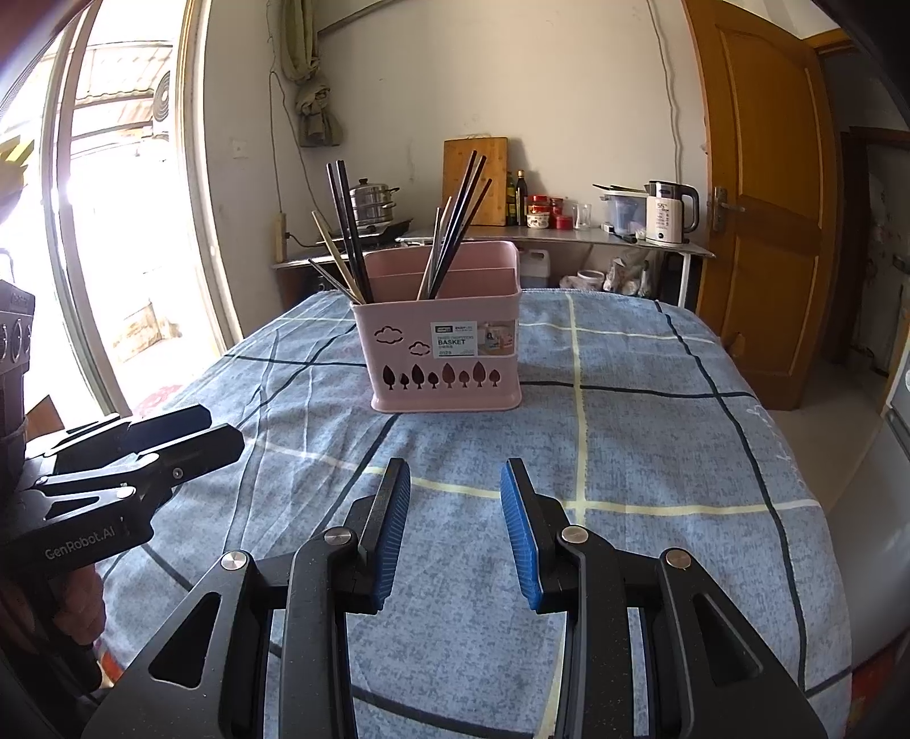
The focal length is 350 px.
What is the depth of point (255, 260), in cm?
129.9
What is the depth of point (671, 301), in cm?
126.1
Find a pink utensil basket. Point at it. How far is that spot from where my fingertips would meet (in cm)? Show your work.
Where the fingertips would meet: pixel (455, 478), depth ≈ 12.9 cm
Pink utensil basket: pixel (447, 352), depth ≈ 30.2 cm
Forward = object depth - fingertip depth = 30.2 - 12.9 = 17.3 cm
Right of the fingertips ≈ -0.6 cm
Down from the fingertips ≈ -6.2 cm
Total distance = √(forward² + right² + down²) = √(17.3² + (-0.6)² + (-6.2)²) = 18.4 cm
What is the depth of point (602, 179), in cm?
129.1
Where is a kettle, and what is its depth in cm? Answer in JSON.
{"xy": [665, 196], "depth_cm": 91.7}
